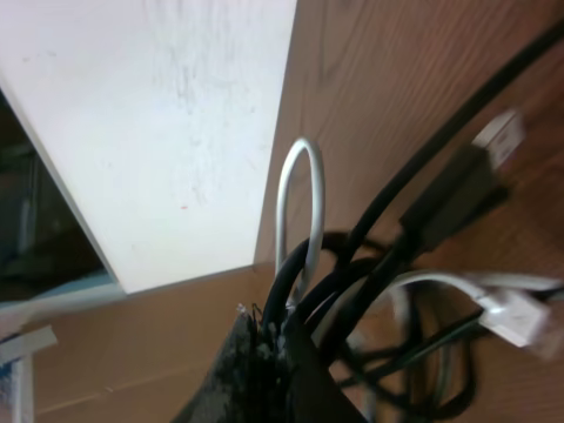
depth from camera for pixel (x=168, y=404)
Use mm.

about 872 mm

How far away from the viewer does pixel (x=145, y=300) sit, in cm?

about 99.2 cm

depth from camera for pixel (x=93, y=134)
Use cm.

about 52.8 cm

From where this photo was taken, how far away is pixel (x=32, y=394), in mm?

about 843 mm

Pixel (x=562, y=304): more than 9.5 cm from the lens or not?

yes

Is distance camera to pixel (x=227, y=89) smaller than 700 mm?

yes

